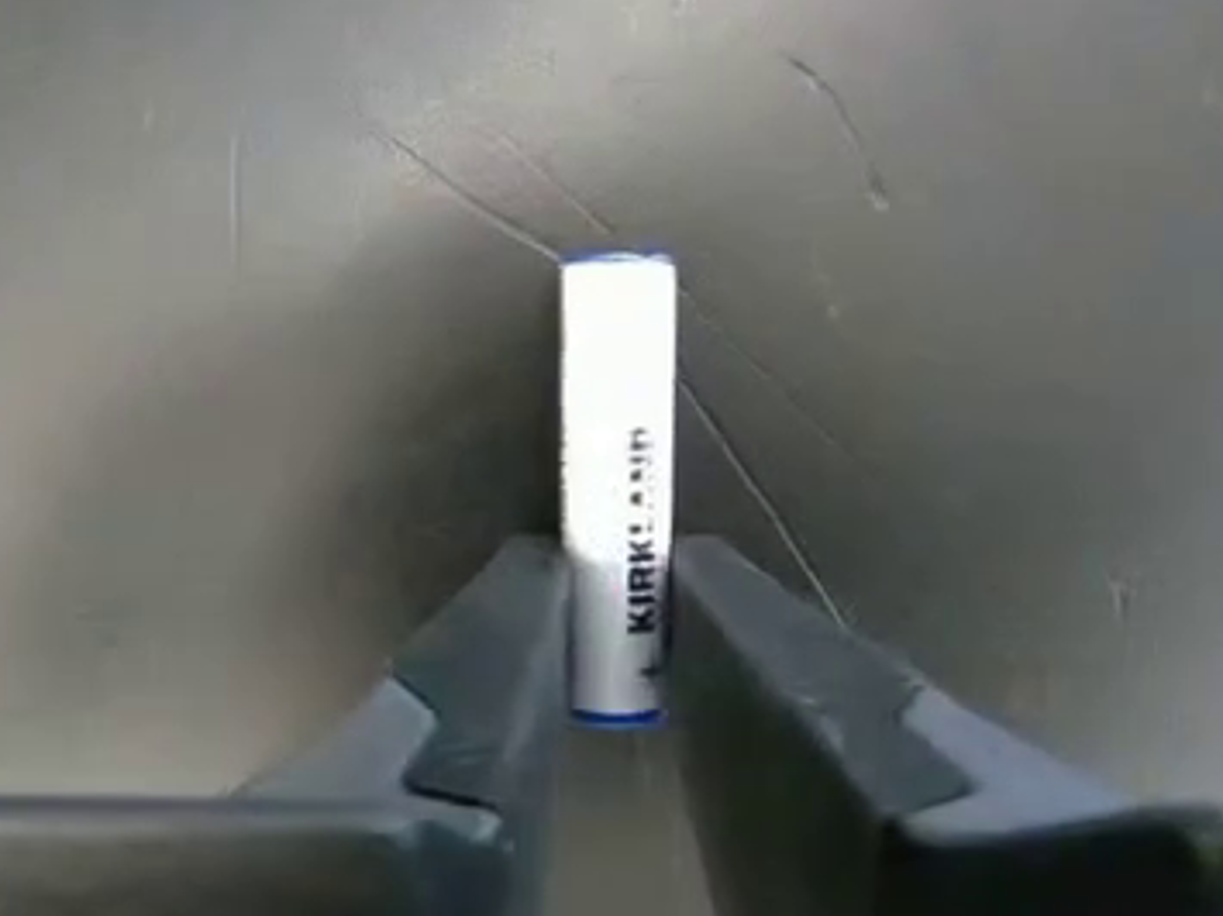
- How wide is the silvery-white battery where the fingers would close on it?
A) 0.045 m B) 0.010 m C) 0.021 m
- B)
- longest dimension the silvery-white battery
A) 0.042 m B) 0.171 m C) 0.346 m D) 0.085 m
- A)
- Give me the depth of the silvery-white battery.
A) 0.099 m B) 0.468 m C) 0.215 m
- A)
